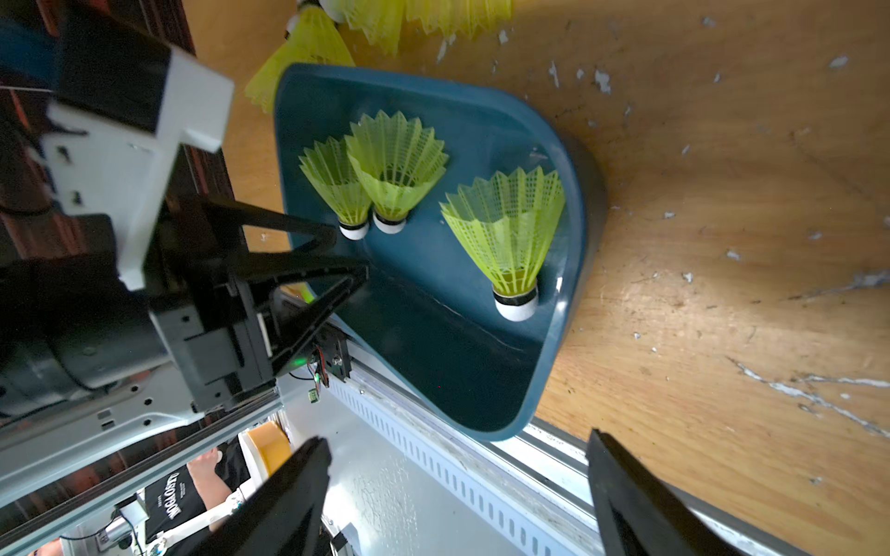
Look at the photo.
**Question:** What lateral offset separates the neon yellow-green shuttlecock @ (313, 45) from the gripper's fingertips? No need to be exact.
**Answer:** Lining my fingers up with the neon yellow-green shuttlecock @ (313, 45) takes a sideways move of 0.11 m to the left.

**Question:** What forward distance along the gripper's pointing direction separates the fingertips from the neon yellow-green shuttlecock @ (313, 45)? No need to be exact.
**Answer:** Counting only the direction the gripper points, the neon yellow-green shuttlecock @ (313, 45) is ahead of the jaw tips by 0.23 m.

